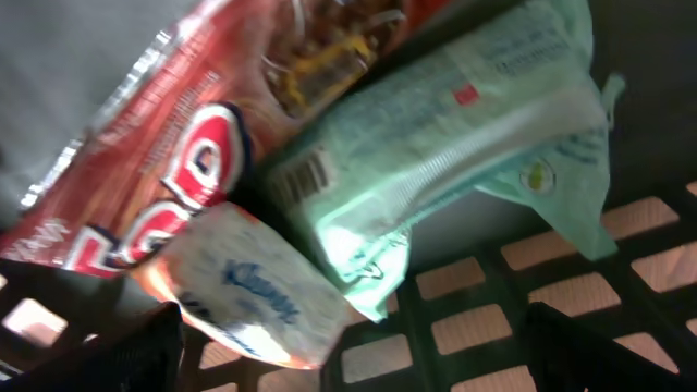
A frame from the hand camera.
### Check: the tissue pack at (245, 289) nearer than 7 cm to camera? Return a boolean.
False

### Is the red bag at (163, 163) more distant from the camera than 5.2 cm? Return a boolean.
True

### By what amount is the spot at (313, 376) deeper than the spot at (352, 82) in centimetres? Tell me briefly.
3.5 cm, approximately.

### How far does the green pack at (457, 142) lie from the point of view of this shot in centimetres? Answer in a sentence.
The camera is 9.3 cm from the green pack at (457, 142).

